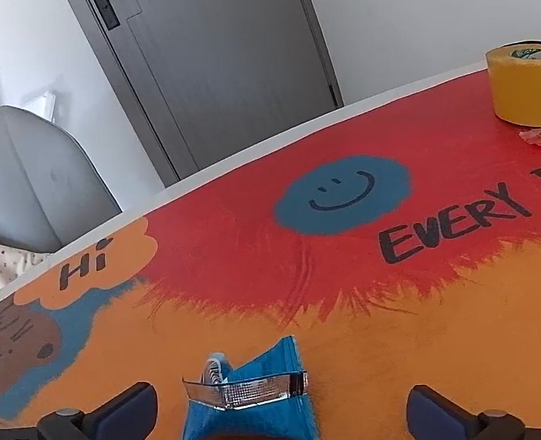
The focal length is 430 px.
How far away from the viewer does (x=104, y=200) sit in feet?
2.40

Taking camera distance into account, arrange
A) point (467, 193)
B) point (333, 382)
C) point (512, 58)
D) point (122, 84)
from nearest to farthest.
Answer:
point (333, 382)
point (467, 193)
point (512, 58)
point (122, 84)

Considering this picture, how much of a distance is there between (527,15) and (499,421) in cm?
79.3

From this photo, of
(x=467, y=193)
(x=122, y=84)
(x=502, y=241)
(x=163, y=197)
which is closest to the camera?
(x=502, y=241)

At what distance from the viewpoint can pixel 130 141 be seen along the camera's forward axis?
1612 millimetres

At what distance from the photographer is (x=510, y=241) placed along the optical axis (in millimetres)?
189

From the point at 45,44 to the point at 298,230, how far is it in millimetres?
1524

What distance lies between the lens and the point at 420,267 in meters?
0.20

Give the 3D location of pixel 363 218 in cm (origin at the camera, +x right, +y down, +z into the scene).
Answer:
(5.3, -0.1, 24.3)

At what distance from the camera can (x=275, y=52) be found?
1.61m

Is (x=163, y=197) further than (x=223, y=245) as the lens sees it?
Yes

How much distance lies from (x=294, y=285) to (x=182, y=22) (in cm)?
150.3

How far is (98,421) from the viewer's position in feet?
0.30

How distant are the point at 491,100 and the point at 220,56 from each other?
1.40 metres

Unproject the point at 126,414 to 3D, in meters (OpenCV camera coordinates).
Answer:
(-0.040, 0.052, 0.104)

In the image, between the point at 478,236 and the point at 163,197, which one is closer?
the point at 478,236

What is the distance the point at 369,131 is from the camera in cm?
32.8

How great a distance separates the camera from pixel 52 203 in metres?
0.71

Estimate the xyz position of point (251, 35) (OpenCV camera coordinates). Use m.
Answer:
(-0.073, -0.715, 1.558)

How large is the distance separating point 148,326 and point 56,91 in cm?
151.4

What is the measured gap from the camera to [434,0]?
859 millimetres

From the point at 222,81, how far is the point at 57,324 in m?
1.47

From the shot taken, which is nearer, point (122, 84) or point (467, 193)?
point (467, 193)
